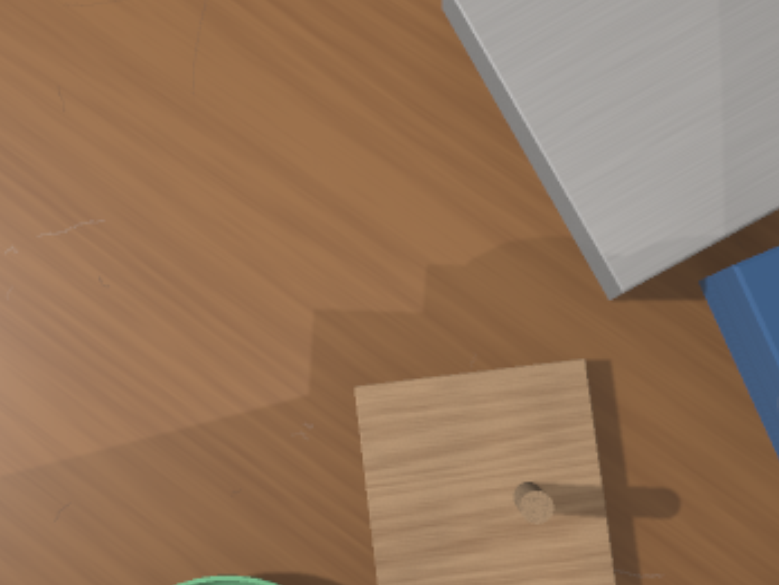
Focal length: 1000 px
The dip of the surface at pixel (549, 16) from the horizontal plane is 0 deg.
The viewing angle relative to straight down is 7 deg.
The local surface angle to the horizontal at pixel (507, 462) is 0 deg.
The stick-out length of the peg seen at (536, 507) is 1.3 inches.
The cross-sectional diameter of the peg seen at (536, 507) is 0.4 inches.
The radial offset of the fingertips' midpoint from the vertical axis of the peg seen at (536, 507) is 1.5 inches.
